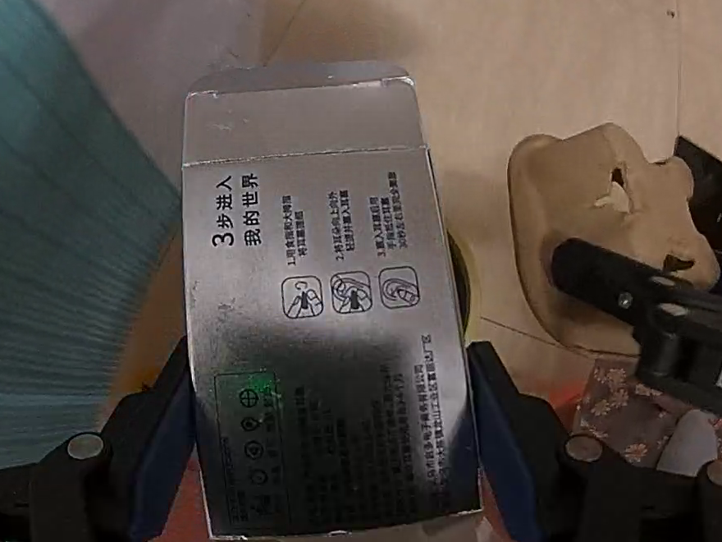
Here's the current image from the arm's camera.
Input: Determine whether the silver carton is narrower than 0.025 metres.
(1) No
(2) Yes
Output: 1
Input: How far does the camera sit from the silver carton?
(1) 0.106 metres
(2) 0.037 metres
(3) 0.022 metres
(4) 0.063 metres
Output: 1
